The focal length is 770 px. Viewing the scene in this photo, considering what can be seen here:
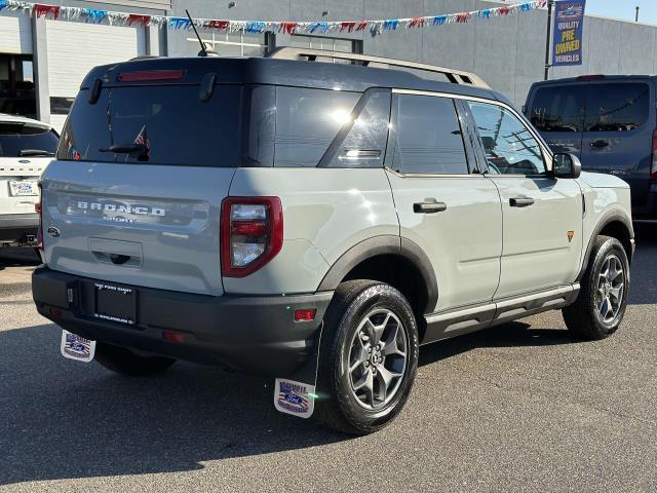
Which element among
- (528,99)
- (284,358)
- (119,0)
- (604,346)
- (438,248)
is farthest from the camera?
(119,0)

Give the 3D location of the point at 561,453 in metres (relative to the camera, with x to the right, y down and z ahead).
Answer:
(1.14, 1.01, 3.78)

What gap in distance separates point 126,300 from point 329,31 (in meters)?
19.1

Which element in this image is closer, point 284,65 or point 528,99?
point 284,65

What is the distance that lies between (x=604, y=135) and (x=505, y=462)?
23.7ft

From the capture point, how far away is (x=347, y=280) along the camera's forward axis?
396 cm

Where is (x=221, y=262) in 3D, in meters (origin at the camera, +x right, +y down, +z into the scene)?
(-0.48, 0.07, 3.46)

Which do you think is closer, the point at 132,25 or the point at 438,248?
the point at 438,248

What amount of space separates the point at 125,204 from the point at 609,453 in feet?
8.75

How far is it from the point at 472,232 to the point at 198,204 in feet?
5.73

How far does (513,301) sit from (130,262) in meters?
2.49

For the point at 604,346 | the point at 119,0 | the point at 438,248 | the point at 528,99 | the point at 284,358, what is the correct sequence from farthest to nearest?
the point at 119,0 → the point at 528,99 → the point at 604,346 → the point at 438,248 → the point at 284,358

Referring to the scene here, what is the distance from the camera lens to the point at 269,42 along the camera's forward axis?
21.1 metres

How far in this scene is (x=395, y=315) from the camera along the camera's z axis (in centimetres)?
407

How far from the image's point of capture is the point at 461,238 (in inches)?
175

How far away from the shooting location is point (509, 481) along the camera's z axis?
11.4 ft

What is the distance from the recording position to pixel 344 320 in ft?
12.2

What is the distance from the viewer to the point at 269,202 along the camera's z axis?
342 cm

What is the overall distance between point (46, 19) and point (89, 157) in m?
14.7

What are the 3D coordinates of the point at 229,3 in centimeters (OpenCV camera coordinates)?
(-256, -628, 1995)

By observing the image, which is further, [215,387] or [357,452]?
[215,387]

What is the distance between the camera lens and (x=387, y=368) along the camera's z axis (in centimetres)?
414

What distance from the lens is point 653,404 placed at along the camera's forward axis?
4488 millimetres
